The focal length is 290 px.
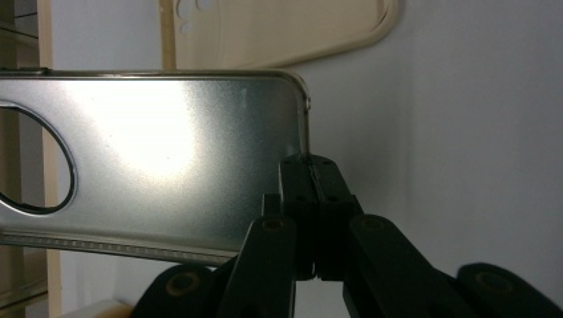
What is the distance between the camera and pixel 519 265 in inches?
4.65

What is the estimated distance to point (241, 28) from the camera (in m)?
0.186

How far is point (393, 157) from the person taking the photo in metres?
0.142

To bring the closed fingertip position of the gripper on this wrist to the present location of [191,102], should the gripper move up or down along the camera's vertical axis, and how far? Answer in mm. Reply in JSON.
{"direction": "up", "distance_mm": 25}

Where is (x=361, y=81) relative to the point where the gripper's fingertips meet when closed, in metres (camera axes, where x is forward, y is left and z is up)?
(0.037, -0.032, 0.047)

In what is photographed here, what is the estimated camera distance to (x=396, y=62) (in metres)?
0.140

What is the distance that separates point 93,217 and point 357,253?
3.94 inches

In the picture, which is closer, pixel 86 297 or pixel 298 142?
pixel 298 142

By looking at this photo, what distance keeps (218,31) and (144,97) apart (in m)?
0.121

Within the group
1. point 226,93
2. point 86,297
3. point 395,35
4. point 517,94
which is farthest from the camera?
point 86,297

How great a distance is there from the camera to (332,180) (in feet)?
0.271

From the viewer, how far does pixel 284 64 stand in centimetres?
16.9

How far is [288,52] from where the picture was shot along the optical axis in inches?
6.60

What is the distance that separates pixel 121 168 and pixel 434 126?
13.3 cm

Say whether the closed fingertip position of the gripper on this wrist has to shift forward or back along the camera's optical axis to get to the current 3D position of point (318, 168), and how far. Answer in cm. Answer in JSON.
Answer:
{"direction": "back", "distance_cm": 2.3}

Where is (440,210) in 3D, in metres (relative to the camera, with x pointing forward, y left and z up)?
(0.133, -0.074, -0.024)

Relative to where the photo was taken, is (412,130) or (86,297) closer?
(412,130)

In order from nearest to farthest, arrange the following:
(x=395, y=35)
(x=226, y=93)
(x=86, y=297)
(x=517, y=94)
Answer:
(x=226, y=93), (x=517, y=94), (x=395, y=35), (x=86, y=297)

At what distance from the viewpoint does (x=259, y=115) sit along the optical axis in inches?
3.65

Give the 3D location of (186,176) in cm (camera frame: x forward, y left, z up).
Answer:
(10.1, 3.3, -0.6)

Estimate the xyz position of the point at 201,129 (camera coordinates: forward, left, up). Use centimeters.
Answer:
(9.6, 2.6, 1.0)

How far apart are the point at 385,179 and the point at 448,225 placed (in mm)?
34

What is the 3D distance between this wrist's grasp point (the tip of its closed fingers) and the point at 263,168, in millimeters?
23

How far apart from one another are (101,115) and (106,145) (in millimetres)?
10

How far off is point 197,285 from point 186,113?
0.059 meters

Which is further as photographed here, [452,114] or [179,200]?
[452,114]

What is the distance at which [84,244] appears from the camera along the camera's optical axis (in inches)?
4.53
